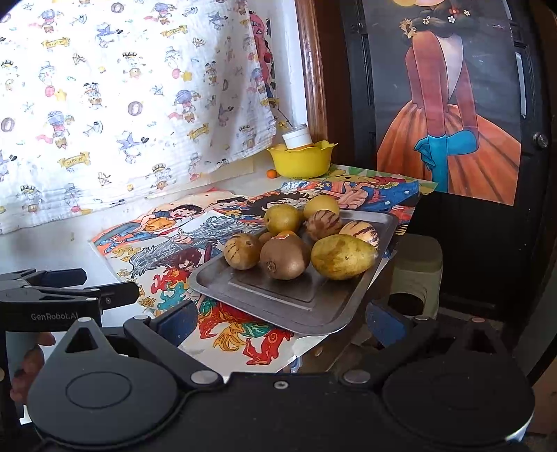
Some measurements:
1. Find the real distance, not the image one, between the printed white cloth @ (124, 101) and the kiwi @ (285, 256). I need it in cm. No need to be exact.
About 48 cm.
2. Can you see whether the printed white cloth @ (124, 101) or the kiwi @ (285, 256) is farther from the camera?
The printed white cloth, I'd say.
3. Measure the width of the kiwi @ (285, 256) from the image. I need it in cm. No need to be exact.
About 6 cm, judging by the image.
